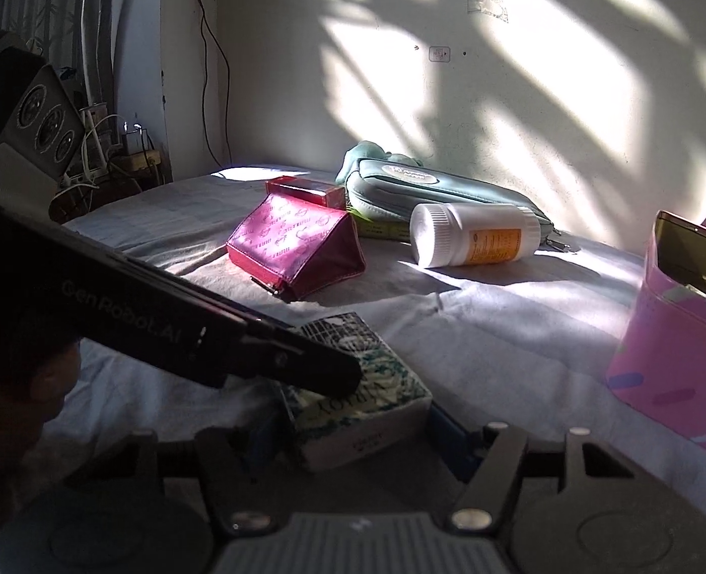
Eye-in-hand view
Give me the depth of pixel column 291, row 284. I need it in mm.
Its depth is about 248 millimeters.
Give me the depth of pixel column 164, row 125. I need it in mm.
Its depth is about 725 millimeters.
Give me the depth of pixel column 566, row 102. I need it in mm.
Its depth is about 372 millimeters.
